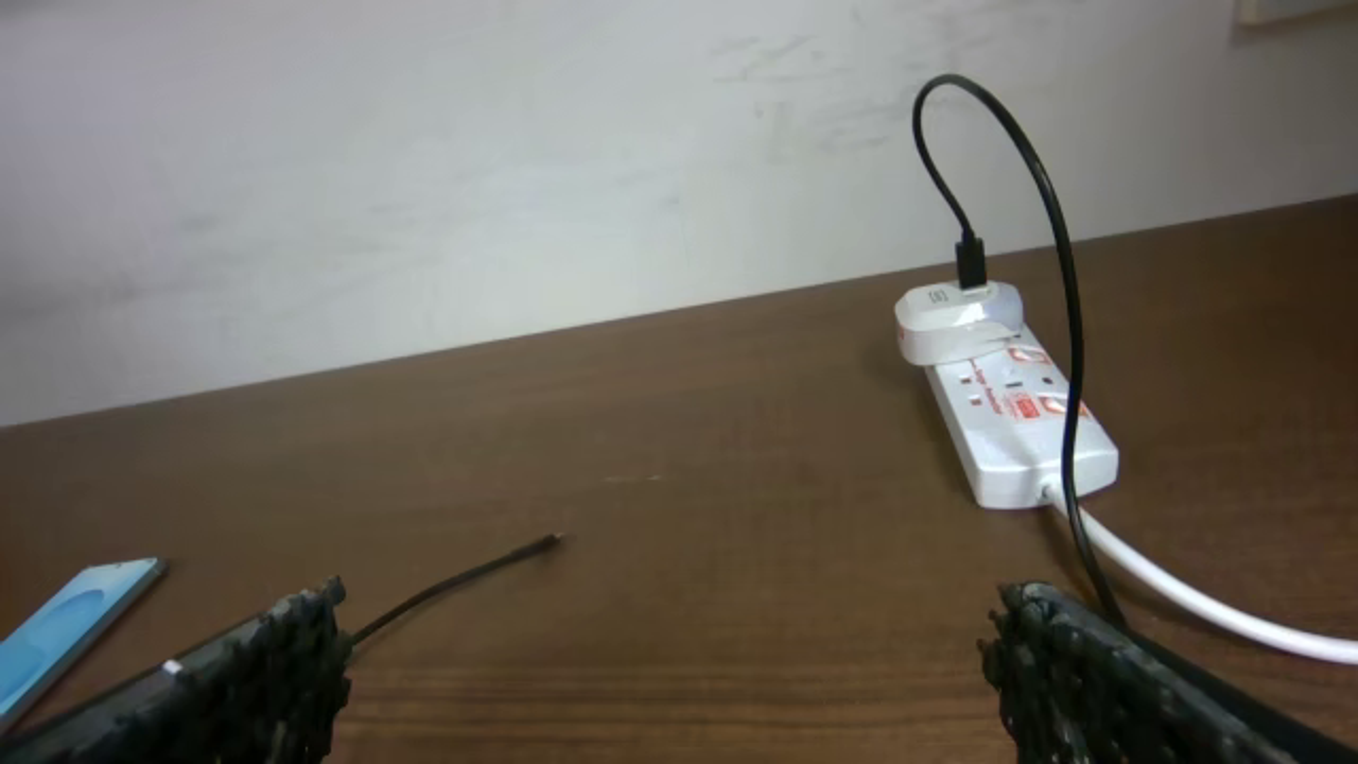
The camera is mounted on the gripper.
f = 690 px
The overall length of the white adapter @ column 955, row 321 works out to 71 mm.
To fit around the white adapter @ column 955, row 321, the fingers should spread 45 mm.
